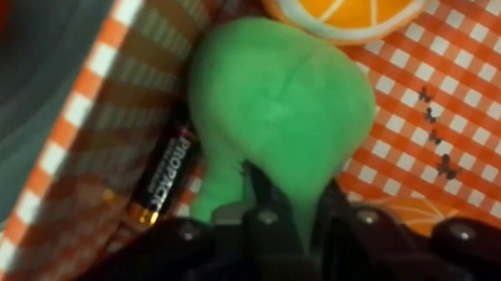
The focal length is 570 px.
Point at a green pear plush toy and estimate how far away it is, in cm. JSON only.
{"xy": [280, 96], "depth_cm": 15.0}
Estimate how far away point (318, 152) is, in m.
0.148
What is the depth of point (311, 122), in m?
0.148
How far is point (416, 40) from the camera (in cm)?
20.5
